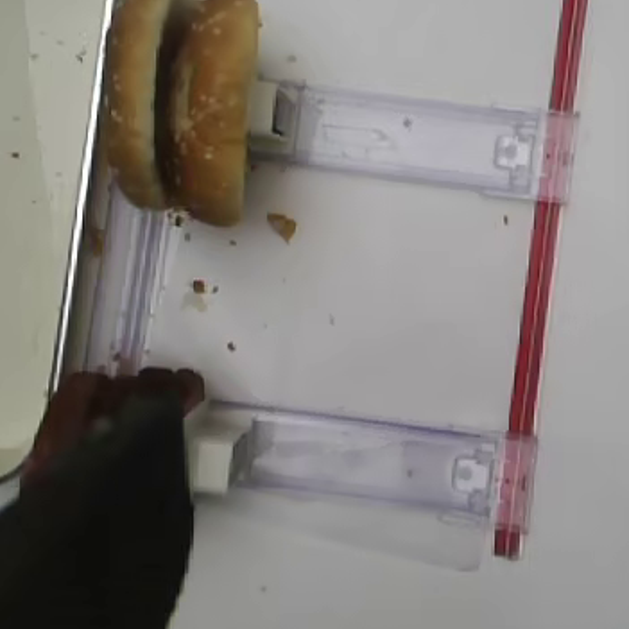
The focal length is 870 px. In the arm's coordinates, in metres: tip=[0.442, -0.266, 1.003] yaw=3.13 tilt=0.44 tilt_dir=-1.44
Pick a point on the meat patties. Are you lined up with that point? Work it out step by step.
Meat patties: pixel (120, 387)
Where the gripper would land: (460, 342)
Error right in the picture ~ -0.122 m
Error up in the picture ~ -0.014 m
Picture right, in the arm's axes = (cos(yaw), sin(yaw)) = (cos(3.13), sin(3.13)) = (-1.000, 0.012)
Picture up, in the arm's axes = (-sin(yaw), cos(yaw)) = (-0.012, -1.000)
Move = error right * picture right + error up * picture up = -0.122 * (-1.000, 0.012) + (-0.014) * (-0.012, -1.000) = (0.122, 0.013) m
Target = tip + move = (0.442, -0.266) + (0.122, 0.013) = (0.564, -0.253) m
Distance to move = sqrt(0.122**2 + 0.013**2) = 0.123 m
Lined up (within 0.02 m)? 0.123 >= 0.02, so no
